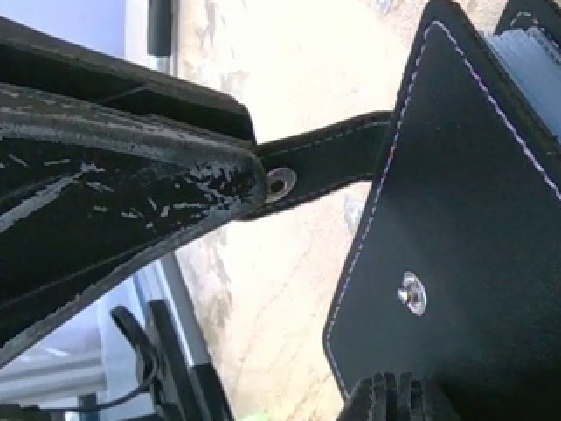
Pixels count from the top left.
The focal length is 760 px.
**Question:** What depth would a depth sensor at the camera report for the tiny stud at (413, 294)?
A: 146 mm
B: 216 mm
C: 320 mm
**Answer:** A

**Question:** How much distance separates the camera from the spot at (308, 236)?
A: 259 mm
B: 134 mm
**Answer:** A

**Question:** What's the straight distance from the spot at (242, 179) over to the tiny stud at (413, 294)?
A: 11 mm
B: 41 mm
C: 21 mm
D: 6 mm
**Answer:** B

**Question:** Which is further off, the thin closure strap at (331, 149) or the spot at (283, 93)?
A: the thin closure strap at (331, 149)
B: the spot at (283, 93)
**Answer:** B

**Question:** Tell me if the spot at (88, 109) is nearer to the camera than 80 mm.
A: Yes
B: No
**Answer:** B

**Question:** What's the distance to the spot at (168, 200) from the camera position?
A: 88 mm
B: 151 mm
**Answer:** B

